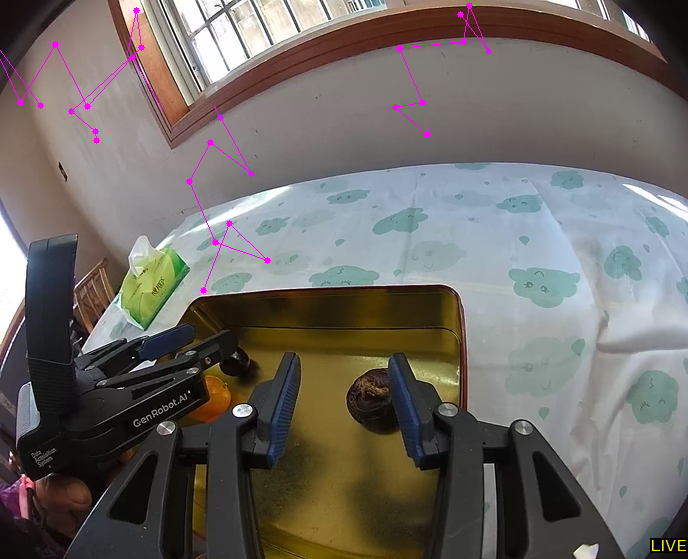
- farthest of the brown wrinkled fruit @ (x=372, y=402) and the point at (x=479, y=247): point at (x=479, y=247)
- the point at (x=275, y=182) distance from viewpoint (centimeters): 64.9
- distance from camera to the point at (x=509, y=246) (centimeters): 21.5
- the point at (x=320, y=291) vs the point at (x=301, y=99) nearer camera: point at (x=320, y=291)
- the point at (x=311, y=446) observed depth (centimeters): 15.5
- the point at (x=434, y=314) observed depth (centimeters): 16.9
